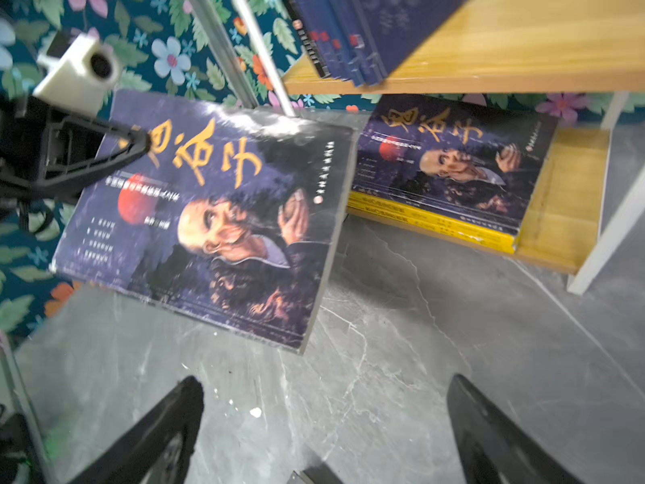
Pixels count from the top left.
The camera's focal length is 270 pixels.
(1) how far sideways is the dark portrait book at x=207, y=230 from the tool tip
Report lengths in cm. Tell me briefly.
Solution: Best guess: 8.2 centimetres to the left.
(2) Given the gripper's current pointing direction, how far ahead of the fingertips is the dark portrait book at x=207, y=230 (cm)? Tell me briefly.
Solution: The dark portrait book at x=207, y=230 is 12.2 centimetres ahead.
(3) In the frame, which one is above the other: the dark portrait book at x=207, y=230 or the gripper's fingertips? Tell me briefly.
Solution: In the frame, the dark portrait book at x=207, y=230 is above the gripper's fingertips.
